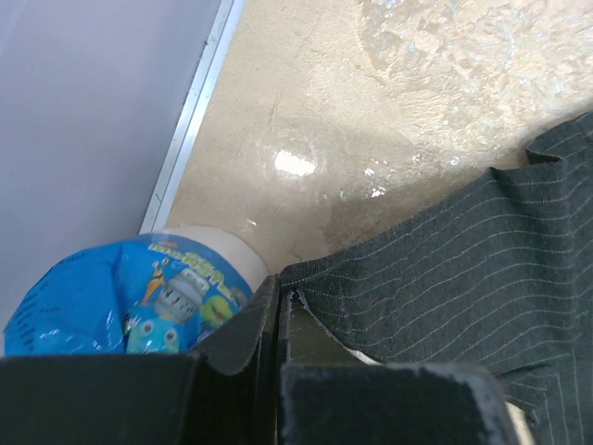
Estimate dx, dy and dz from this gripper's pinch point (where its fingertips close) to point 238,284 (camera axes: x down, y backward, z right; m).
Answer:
(0.005, -0.035, -0.024)

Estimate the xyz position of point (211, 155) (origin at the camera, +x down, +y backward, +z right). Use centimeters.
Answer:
(-4.9, -25.0, -6.3)

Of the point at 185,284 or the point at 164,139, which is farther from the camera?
the point at 164,139

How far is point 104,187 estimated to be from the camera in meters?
0.218

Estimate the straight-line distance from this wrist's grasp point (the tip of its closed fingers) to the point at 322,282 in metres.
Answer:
0.060

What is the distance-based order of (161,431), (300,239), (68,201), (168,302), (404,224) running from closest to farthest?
1. (161,431)
2. (168,302)
3. (68,201)
4. (404,224)
5. (300,239)

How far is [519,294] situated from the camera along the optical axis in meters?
0.232

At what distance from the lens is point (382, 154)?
0.246m

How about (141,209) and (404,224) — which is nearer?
(404,224)

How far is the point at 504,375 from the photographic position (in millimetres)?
237

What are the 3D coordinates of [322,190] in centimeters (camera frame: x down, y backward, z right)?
(-2.4, -25.0, 1.4)

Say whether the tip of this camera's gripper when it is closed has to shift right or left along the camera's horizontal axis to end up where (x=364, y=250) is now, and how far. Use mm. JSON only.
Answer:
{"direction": "right", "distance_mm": 46}

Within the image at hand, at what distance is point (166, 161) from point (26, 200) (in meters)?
0.102

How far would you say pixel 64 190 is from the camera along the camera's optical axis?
7.31 inches

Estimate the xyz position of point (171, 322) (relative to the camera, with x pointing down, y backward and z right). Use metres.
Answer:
(0.038, -0.141, -0.051)

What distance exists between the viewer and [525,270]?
0.232 meters

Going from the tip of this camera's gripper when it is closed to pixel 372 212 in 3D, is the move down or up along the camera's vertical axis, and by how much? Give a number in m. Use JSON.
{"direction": "up", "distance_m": 0.033}

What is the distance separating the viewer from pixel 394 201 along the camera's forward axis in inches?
9.78

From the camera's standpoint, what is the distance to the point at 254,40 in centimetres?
24.2

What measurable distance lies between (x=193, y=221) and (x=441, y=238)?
0.169 meters

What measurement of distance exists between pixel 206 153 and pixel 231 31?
0.084 meters

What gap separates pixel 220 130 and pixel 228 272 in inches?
4.40

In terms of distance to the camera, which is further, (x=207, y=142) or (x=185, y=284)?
(x=207, y=142)

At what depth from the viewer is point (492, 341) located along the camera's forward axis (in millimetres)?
229

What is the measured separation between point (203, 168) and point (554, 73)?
0.801ft

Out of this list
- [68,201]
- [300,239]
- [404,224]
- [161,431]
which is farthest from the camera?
[300,239]

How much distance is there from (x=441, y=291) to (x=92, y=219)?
0.732 feet
